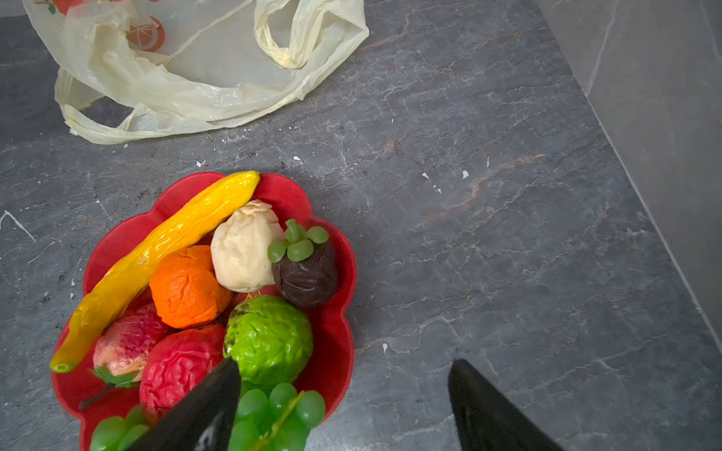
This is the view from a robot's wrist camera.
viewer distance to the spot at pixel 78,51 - 27.5 cm.
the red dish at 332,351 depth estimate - 21.1 cm.
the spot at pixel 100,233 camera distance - 30.1 cm.
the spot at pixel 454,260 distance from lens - 27.1 cm.
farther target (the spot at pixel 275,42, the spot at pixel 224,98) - The spot at pixel 275,42.
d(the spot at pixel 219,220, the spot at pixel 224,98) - 14.6 cm.
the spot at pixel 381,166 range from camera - 31.5 cm.
